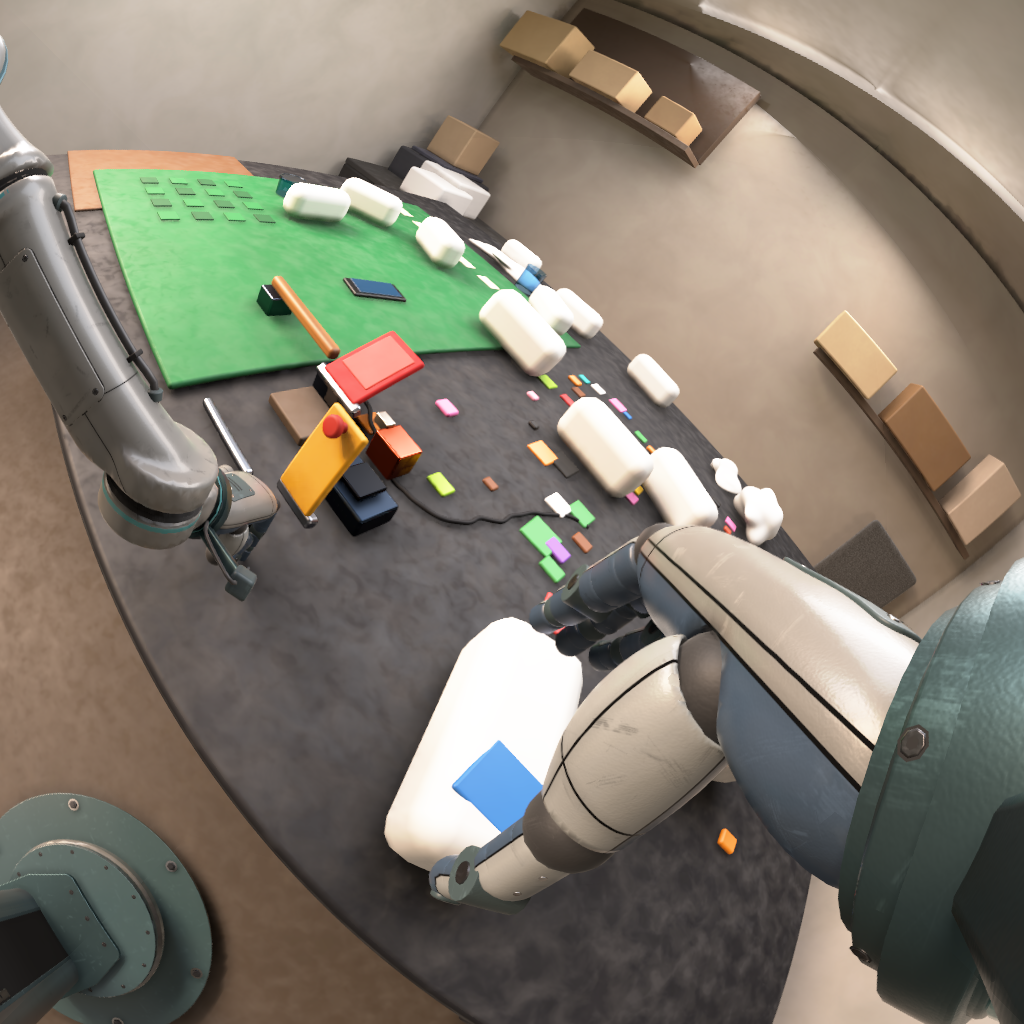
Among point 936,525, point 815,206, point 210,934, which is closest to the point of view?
point 210,934

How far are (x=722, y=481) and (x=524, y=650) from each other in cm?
131.6

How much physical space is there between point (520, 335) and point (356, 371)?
1.868 ft

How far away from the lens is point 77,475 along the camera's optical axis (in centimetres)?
38.7

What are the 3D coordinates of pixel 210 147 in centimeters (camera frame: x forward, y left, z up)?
(157.0, 153.0, 185.0)

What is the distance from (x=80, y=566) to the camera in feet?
2.883

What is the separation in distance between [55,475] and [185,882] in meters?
1.144

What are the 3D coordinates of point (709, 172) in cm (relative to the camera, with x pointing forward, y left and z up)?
(205.4, -111.4, 191.5)

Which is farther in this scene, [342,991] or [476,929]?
[342,991]

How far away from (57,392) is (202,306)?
23.39 inches

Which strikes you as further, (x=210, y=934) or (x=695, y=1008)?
(x=210, y=934)

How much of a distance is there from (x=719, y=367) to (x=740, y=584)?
2.739 meters

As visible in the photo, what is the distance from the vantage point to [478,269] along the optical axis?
1529 mm

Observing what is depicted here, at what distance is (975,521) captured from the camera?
1.566m

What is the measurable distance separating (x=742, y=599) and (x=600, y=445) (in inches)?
36.93

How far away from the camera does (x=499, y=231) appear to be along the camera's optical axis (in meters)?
2.861

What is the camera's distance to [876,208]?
1.628m

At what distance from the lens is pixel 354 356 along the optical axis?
0.670 m

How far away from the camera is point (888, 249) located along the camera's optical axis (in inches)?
66.11

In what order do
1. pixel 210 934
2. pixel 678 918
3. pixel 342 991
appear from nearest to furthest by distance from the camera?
1. pixel 678 918
2. pixel 210 934
3. pixel 342 991

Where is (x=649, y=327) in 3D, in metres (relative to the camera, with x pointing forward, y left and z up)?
(2.577, -0.806, 1.082)

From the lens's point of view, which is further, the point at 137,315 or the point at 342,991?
the point at 342,991

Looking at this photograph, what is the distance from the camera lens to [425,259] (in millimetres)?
1318
